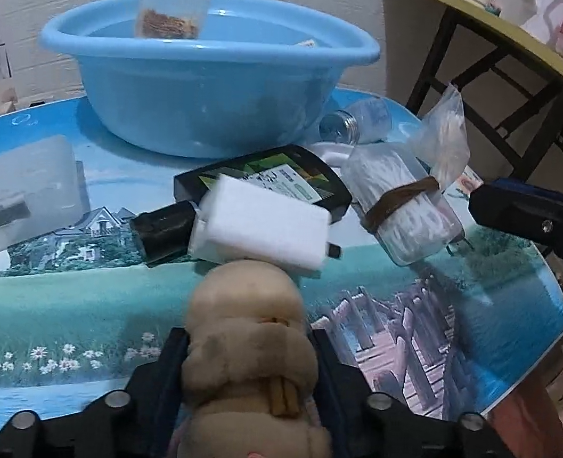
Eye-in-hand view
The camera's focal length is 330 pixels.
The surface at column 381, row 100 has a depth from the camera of 28.1 cm.
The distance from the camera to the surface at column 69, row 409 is 9.5 cm.
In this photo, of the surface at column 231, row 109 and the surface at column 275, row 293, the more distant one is the surface at column 231, row 109.
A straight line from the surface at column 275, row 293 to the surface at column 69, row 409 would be 9.7 cm long.
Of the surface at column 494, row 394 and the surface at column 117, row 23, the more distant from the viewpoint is the surface at column 117, row 23.
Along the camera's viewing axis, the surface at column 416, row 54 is 80.8 cm out.
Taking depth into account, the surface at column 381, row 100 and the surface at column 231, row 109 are 17.2 cm apart.
